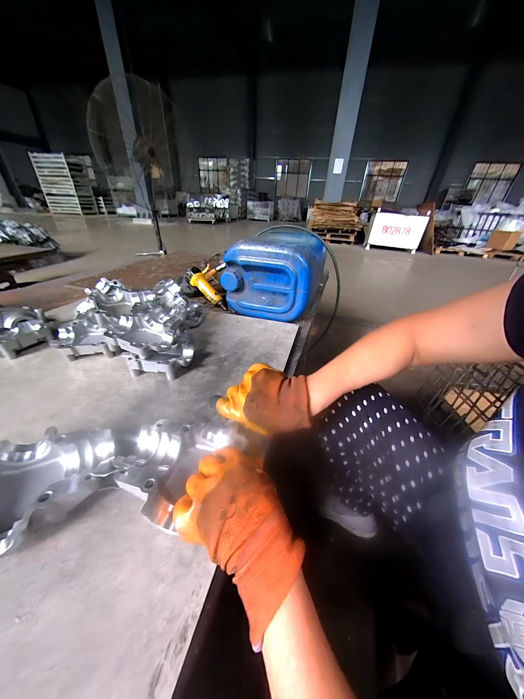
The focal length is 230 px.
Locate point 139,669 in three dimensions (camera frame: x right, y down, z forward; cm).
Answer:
(-9.7, 25.5, 18.0)

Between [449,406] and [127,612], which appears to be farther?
[449,406]

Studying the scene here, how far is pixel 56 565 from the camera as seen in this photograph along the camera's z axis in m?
0.231

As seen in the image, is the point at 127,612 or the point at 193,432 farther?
the point at 193,432

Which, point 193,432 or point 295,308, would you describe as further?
point 295,308

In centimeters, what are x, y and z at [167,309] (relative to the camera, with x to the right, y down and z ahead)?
(-27.1, -11.3, 64.7)

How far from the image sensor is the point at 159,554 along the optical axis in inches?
9.43

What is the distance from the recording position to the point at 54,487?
253mm

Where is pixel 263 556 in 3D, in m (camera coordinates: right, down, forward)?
(0.001, 0.185, 0.203)

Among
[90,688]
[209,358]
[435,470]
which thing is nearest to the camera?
[90,688]

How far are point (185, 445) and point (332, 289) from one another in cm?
222.5

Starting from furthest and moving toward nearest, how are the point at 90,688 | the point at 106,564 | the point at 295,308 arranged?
the point at 295,308, the point at 106,564, the point at 90,688

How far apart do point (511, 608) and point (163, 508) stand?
0.288 m

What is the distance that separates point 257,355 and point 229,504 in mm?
378

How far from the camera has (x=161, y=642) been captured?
0.630ft

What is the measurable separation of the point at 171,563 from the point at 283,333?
1.768ft

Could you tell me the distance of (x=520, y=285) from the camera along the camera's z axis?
0.704 ft

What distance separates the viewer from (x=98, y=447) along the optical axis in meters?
0.304

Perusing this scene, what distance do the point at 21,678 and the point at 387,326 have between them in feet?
1.682

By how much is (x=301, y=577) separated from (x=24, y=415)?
1.588 feet

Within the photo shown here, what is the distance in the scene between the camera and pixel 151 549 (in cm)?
24.2

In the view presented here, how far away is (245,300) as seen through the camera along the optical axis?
29.73 inches

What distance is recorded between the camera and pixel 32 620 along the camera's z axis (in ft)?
0.657
